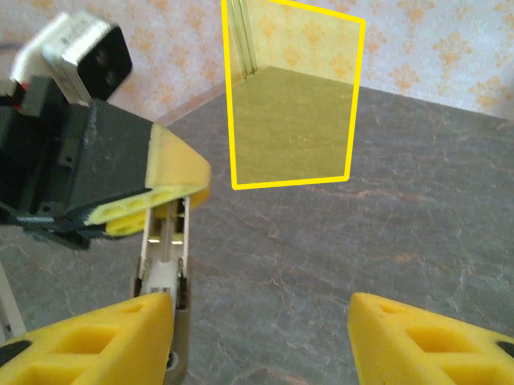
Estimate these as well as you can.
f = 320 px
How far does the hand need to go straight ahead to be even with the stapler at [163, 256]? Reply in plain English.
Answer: 5.7 centimetres forward.
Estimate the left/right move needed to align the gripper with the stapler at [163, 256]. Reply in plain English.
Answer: Looks like 4.9 centimetres left.
